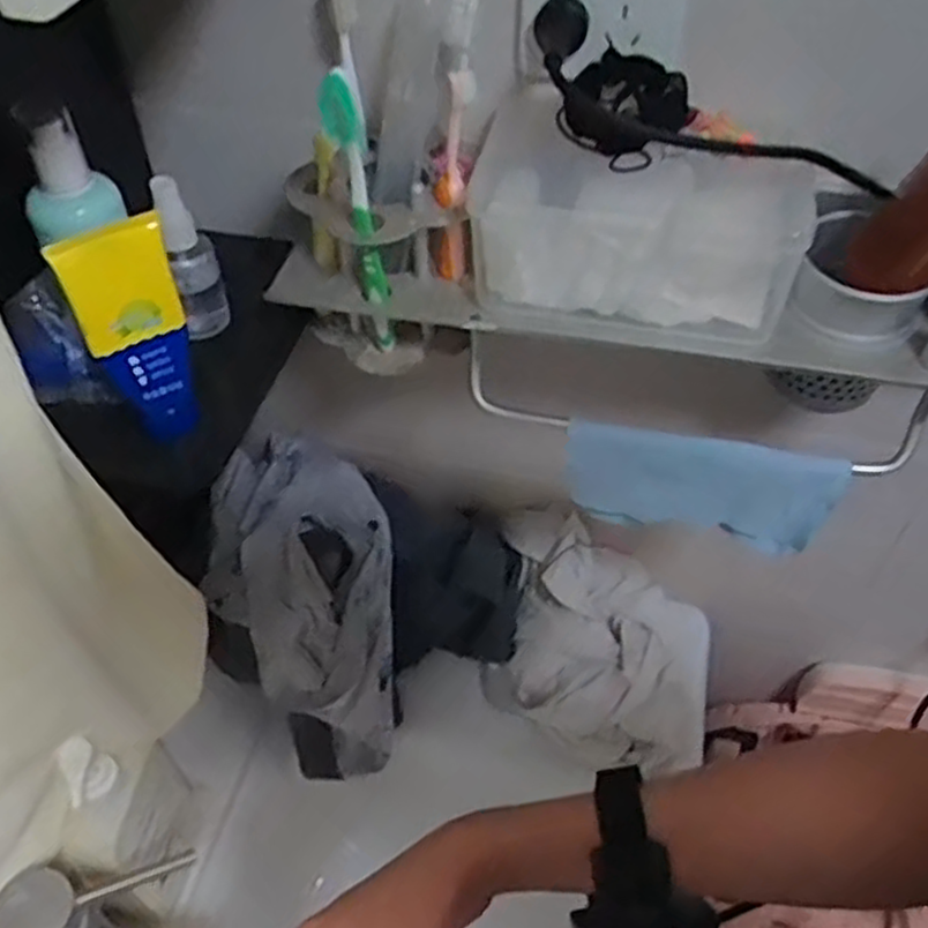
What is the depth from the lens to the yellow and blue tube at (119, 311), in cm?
44.8
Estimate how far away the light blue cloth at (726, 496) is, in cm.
52.3
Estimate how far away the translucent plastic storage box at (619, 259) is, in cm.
48.7
